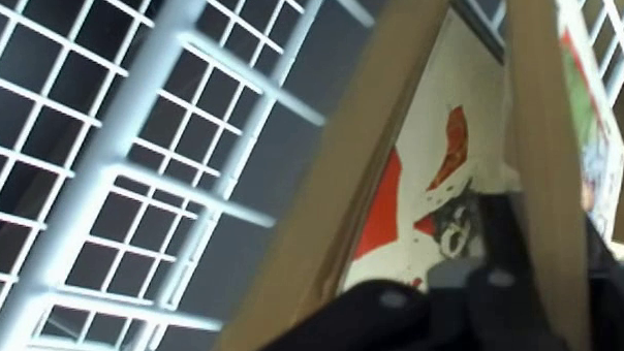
* **the thin pale book @ (540, 91) depth:** 14 cm
* **camera range to the spot at pixel (435, 128):** 17 cm
* **depth of the spot at pixel (271, 81):** 17 cm
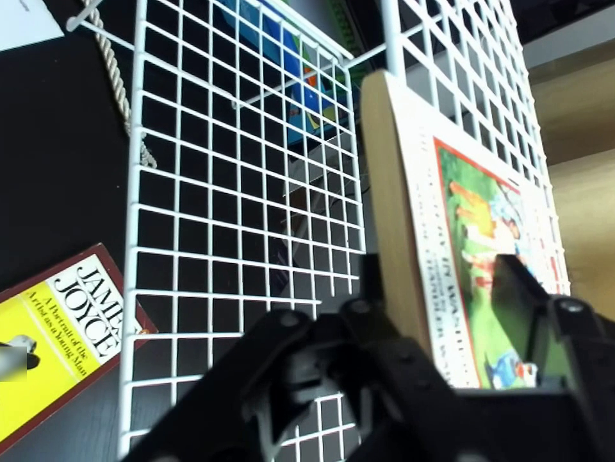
* **the picture cover @ (431, 256) depth:** 14 cm
* **camera range to the spot at pixel (508, 176):** 24 cm
* **depth of the spot at pixel (63, 274):** 43 cm
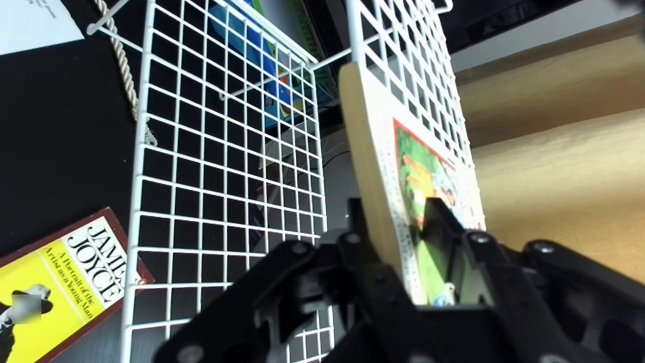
* **the paperback @ (70, 290) depth:** 37 cm
* **camera range to the spot at pixel (274, 322):** 10 cm
* **depth of the spot at pixel (345, 25):** 102 cm
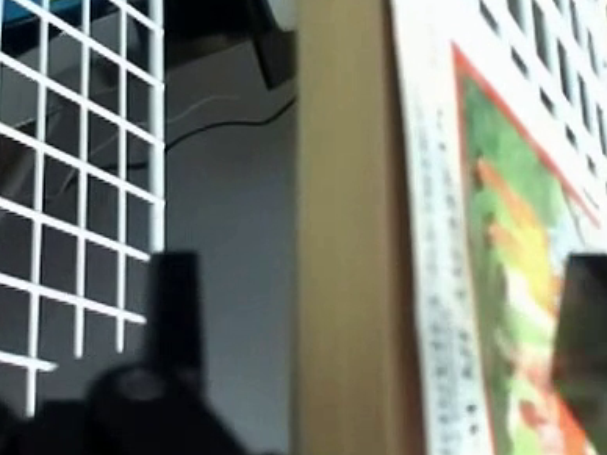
* **the illustrated paperback @ (432, 225) depth:** 14 cm
* **camera range to the spot at pixel (366, 261):** 13 cm
* **depth of the spot at pixel (490, 71):** 19 cm
